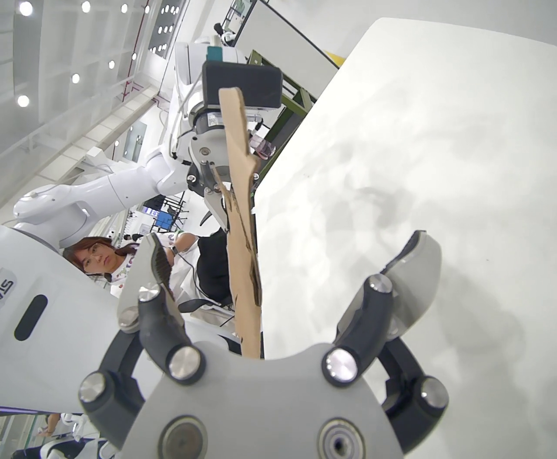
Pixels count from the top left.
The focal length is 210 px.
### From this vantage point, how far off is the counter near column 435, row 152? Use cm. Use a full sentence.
The counter near column 435, row 152 is at a depth of 25.1 centimetres.

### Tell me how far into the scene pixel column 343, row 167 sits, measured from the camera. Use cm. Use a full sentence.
Pixel column 343, row 167 lies at roughly 39.1 centimetres from the camera.

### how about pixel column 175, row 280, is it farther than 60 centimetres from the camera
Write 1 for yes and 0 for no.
1

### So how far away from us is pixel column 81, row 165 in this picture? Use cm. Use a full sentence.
The range from the camera to pixel column 81, row 165 is 465.5 centimetres.

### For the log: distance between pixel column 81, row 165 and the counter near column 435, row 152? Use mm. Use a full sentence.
A string stretched from pixel column 81, row 165 to the counter near column 435, row 152 would measure 6650 millimetres.

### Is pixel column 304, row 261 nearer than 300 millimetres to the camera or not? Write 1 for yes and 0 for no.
0

